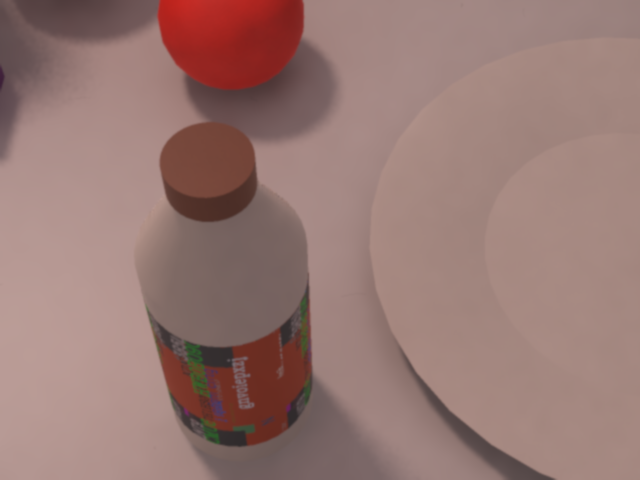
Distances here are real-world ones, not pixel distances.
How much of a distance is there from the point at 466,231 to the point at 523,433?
4.19 inches

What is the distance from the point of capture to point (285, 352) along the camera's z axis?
424 mm

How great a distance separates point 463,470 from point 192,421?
11.4cm

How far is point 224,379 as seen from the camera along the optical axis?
42.2 centimetres

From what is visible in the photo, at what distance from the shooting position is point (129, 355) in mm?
512

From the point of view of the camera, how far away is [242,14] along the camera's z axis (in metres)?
0.55

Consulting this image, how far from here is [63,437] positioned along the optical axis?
49.0 cm

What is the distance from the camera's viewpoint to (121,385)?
504 mm

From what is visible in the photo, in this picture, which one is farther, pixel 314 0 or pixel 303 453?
pixel 314 0

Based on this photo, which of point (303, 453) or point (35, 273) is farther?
point (35, 273)

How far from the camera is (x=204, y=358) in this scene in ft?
1.34

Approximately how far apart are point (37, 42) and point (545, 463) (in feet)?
1.13

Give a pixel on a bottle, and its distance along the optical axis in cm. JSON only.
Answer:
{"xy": [227, 297], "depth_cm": 38.3}

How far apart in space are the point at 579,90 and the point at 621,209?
7.0cm

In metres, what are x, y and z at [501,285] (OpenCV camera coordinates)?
(0.082, 0.021, 0.525)

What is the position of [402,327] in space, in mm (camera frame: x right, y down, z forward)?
(36, 38, 501)

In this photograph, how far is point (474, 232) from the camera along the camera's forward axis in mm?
540

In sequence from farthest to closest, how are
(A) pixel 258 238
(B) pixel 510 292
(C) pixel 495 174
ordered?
(C) pixel 495 174
(B) pixel 510 292
(A) pixel 258 238
